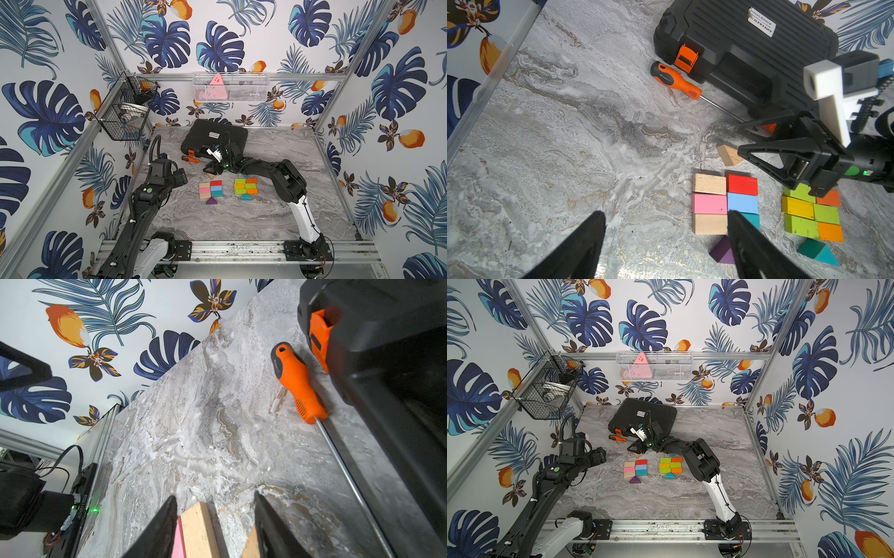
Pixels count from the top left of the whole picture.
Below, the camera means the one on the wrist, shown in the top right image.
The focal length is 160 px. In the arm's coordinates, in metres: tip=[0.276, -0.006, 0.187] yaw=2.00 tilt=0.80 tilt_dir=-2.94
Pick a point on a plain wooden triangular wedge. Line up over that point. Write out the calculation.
Plain wooden triangular wedge: pixel (729, 154)
Where the gripper would land: (643, 197)
Gap right in the picture: about 0.154 m
Gap up in the picture: about 0.069 m
Picture right, in the arm's axes = (cos(yaw), sin(yaw)) = (cos(2.00), sin(2.00)) = (-0.416, 0.909)
Picture up, in the arm's axes = (-sin(yaw), cos(yaw)) = (-0.909, -0.416)
Move = gap right * picture right + gap up * picture up = 0.154 * (-0.416, 0.909) + 0.069 * (-0.909, -0.416) = (-0.127, 0.111) m
Target = tip + move = (0.276, -0.006) + (-0.127, 0.111) = (0.149, 0.105) m
Distance to move = sqrt((-0.127)^2 + 0.111^2) = 0.169 m
Lined up before the move (within 0.02 m)? 0.169 >= 0.02, so no
